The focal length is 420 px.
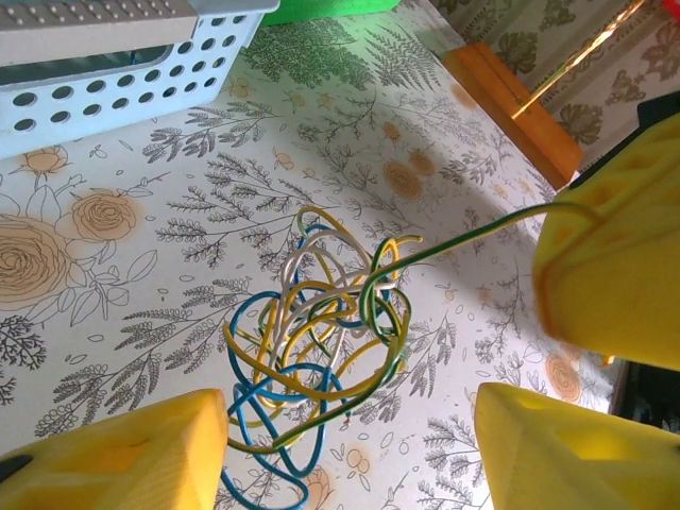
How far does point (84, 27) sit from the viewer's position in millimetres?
139

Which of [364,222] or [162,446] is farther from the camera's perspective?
[364,222]

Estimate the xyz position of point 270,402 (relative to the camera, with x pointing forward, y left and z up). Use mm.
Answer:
(189, 34, -67)

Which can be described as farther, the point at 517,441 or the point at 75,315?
the point at 75,315

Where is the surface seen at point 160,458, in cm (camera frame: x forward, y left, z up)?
(6.4, 2.8, -3.2)

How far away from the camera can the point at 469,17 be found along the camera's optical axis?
0.63 m

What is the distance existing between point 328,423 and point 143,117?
193mm

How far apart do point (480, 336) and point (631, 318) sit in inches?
9.42

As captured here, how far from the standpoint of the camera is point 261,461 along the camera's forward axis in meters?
0.18

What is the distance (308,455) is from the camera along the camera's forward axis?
0.634 feet

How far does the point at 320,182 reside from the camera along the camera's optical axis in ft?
0.94

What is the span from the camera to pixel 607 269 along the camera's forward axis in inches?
2.68

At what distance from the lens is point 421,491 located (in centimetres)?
21.4

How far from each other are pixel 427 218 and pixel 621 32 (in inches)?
17.29

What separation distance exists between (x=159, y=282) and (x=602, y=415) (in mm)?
182

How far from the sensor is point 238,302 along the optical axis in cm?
21.2

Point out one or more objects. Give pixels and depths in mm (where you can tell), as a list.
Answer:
- cables (319, 339)
- blue basket (97, 85): 184 mm
